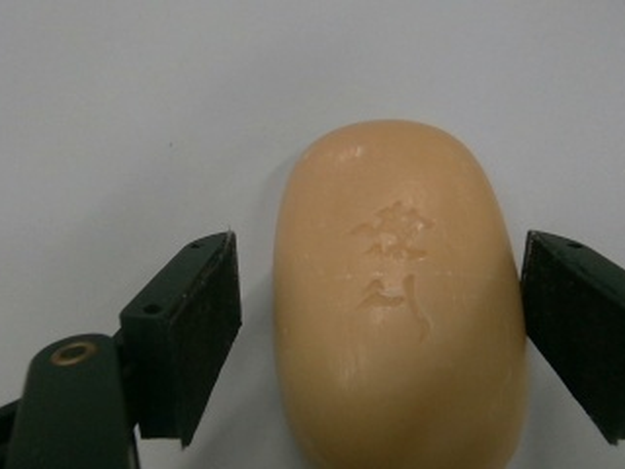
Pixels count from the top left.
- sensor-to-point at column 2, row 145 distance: 0.148 m
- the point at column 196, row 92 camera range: 0.150 m
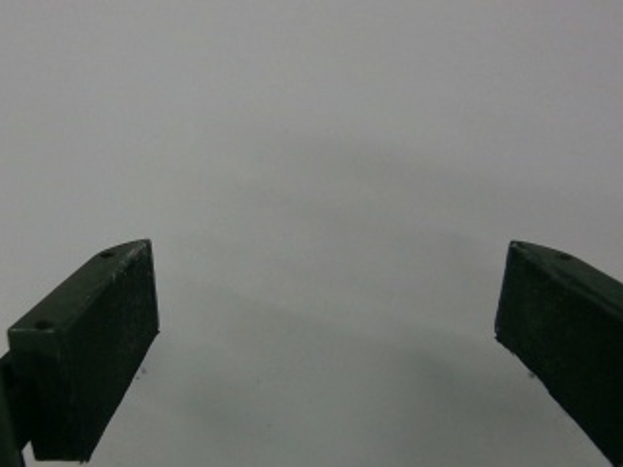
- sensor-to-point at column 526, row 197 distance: 0.152 m
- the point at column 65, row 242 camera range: 0.135 m
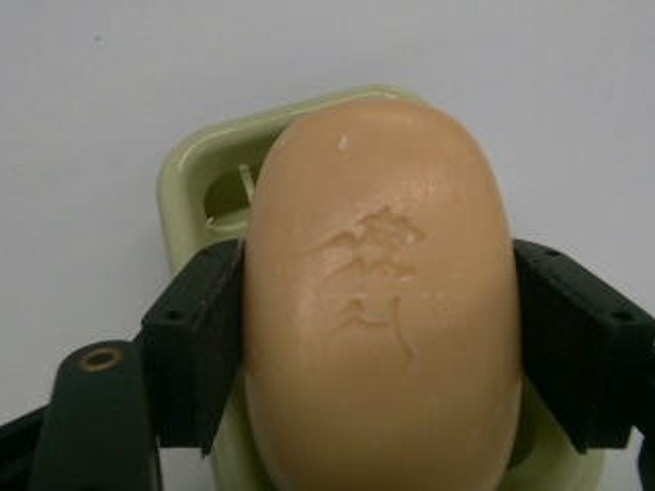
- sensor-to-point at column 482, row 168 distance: 0.089 m
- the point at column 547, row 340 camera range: 0.080 m
